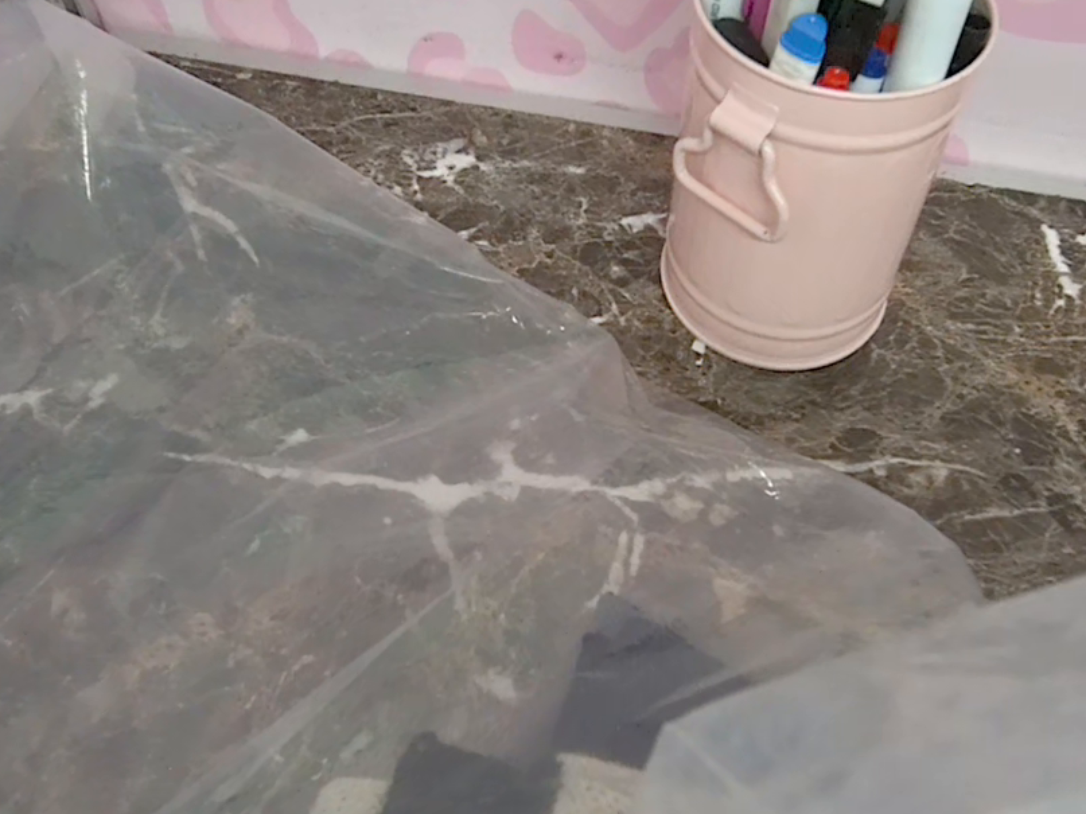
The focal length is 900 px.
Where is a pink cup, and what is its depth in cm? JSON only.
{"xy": [804, 167], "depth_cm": 27.0}
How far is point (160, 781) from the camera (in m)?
0.261
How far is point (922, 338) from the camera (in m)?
0.355
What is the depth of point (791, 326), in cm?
32.6
